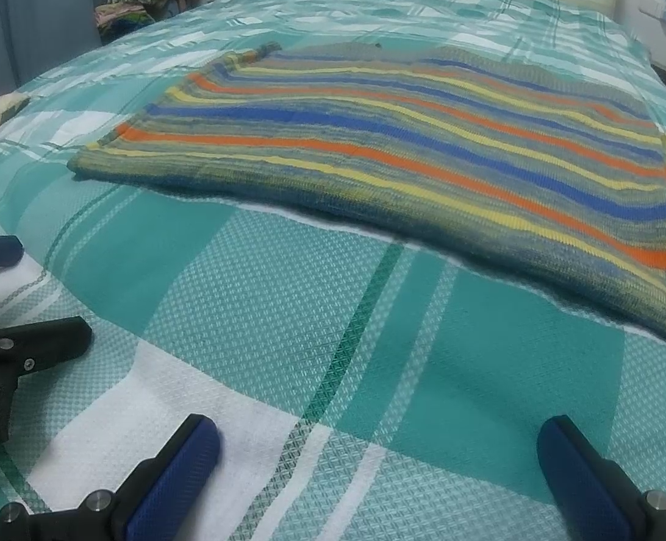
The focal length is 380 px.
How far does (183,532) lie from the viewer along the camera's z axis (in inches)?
2.94

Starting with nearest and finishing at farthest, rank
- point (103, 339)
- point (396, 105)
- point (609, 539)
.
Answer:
1. point (609, 539)
2. point (103, 339)
3. point (396, 105)

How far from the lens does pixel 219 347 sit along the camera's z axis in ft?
0.374

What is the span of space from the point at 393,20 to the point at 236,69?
415 mm

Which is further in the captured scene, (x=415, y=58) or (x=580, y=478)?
(x=415, y=58)

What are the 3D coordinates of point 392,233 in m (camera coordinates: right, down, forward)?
(0.023, -0.014, 0.144)

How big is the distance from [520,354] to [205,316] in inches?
4.06

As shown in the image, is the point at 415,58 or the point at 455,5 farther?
the point at 455,5

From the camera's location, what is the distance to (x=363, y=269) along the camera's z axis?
0.132 metres

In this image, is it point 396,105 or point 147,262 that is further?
point 396,105

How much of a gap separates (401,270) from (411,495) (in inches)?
2.98

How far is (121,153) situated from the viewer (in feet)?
0.706

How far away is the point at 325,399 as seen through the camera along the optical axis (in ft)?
0.325

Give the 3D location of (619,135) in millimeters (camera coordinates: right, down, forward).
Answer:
(203, -108, 205)

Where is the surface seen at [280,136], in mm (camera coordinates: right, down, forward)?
(-31, -76, 203)

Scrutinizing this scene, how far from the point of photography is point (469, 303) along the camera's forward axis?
0.387 ft

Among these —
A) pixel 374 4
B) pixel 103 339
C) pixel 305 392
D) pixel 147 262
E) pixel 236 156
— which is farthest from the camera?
pixel 374 4

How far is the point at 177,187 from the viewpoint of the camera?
18.5 cm

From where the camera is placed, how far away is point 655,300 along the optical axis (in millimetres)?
106

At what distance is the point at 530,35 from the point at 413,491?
2.766 ft

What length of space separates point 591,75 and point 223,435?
516mm

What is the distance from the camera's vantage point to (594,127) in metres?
0.213

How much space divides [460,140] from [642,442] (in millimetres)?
171
